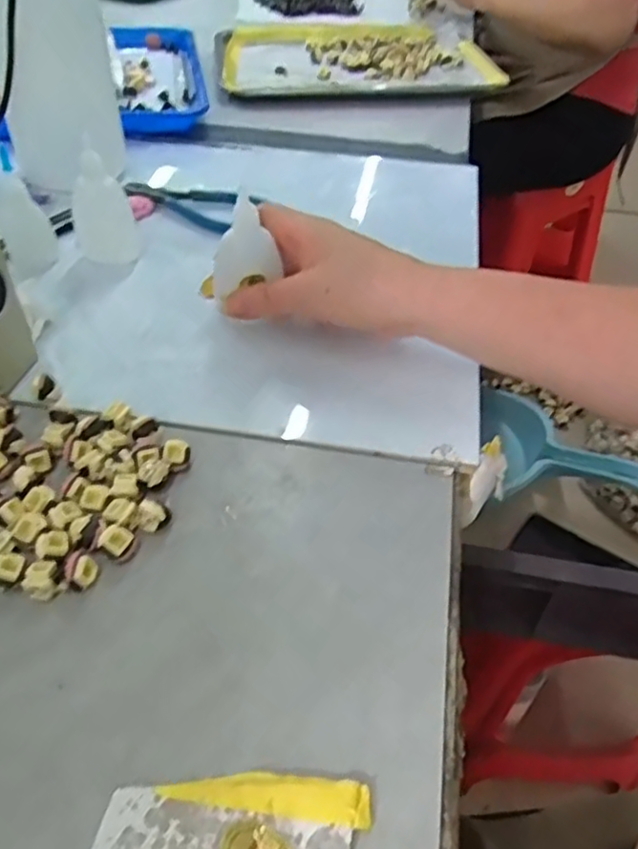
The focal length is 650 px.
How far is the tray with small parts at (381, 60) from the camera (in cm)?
84.6
